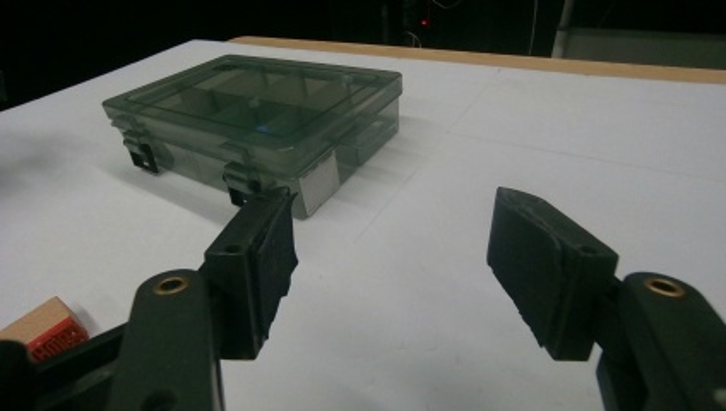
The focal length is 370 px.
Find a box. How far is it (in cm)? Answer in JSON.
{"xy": [267, 142], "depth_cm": 20.5}
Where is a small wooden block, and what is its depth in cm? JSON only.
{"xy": [48, 329], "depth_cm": 16.4}
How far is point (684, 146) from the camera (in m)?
0.25
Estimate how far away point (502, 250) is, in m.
0.10
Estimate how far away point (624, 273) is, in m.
0.18
